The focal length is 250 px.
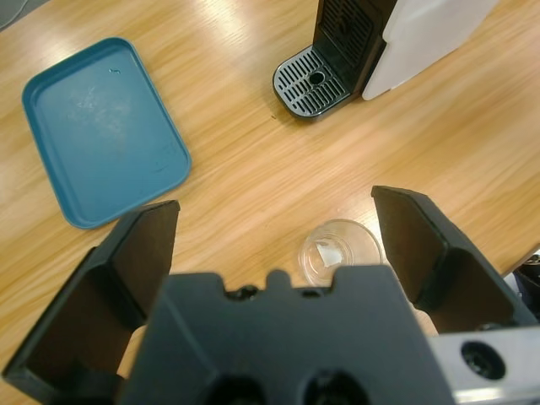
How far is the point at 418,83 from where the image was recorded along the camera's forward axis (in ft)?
1.108

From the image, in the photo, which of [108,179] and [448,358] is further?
[108,179]

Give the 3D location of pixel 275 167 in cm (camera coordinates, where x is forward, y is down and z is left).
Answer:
(32.4, -6.7, 0.0)

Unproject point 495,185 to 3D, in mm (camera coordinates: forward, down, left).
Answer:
(317, -43, -281)

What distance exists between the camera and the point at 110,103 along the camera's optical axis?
0.336 meters

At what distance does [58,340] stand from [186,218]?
0.879 feet

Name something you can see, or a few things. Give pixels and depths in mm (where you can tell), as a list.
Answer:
- tray (102,130): 331 mm
- glass (339,250)
- drip grate (314,82): 311 mm

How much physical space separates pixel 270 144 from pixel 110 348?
0.291m

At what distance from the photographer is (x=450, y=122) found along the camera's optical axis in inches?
12.97

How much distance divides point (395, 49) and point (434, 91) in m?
0.134

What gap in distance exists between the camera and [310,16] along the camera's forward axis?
354mm

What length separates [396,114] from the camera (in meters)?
0.332

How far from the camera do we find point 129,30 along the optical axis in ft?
1.163

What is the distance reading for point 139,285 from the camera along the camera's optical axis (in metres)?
0.084

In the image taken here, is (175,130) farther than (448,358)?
Yes

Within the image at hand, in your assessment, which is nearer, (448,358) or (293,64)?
(448,358)

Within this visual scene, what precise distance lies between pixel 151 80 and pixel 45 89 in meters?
0.157

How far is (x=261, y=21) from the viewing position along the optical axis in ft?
1.160
